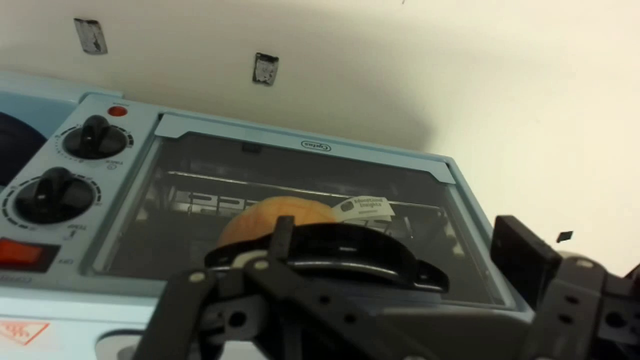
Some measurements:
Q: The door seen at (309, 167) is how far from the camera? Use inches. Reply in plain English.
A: Seen from the camera, the door seen at (309, 167) lies at a depth of 12 in.
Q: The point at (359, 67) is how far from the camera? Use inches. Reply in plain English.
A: Seen from the camera, the point at (359, 67) lies at a depth of 13 in.
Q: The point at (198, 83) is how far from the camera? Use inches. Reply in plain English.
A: Seen from the camera, the point at (198, 83) lies at a depth of 13 in.
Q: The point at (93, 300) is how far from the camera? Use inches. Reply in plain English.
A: Seen from the camera, the point at (93, 300) lies at a depth of 7 in.
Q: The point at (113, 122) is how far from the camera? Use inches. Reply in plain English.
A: Seen from the camera, the point at (113, 122) lies at a depth of 11 in.
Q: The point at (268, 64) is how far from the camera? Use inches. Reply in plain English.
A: Seen from the camera, the point at (268, 64) lies at a depth of 12 in.
